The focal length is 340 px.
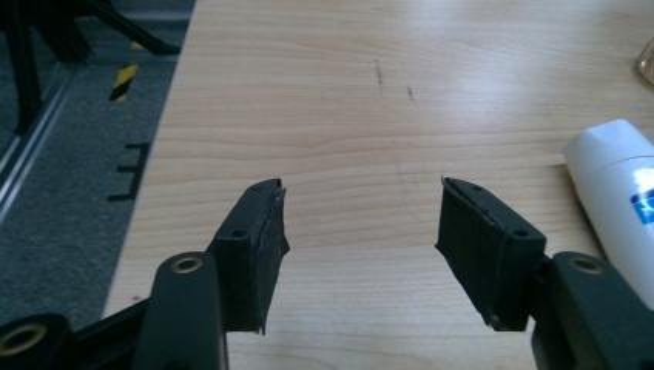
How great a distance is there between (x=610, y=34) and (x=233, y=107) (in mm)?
344

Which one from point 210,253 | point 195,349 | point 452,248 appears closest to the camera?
point 195,349

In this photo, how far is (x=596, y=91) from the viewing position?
10.09 inches

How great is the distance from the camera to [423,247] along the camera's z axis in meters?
0.173

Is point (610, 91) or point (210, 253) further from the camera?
point (610, 91)

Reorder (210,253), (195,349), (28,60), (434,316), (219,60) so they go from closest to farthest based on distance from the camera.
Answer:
(195,349)
(210,253)
(434,316)
(219,60)
(28,60)

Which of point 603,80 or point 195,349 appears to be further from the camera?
point 603,80

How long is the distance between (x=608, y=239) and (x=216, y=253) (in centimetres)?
19.2

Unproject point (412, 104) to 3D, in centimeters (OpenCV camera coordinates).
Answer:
(6.0, -5.7, 23.5)

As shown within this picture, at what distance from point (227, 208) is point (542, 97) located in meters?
0.238

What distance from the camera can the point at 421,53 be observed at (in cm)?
27.2

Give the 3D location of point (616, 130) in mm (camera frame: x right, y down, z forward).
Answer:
(153, -29, 176)

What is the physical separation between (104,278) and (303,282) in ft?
2.136

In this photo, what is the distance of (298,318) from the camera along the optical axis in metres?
0.150

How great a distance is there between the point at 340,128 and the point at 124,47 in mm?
1097

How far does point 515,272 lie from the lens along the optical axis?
7.2 cm

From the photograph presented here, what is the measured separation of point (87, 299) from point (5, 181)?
1.182 feet

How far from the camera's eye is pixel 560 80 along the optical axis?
261 millimetres

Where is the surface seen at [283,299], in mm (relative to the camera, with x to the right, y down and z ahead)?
(-20, 53, 154)

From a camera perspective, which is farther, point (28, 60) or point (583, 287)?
point (28, 60)

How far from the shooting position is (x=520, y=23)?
30.7cm

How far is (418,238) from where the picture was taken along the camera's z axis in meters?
0.176

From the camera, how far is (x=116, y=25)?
869mm
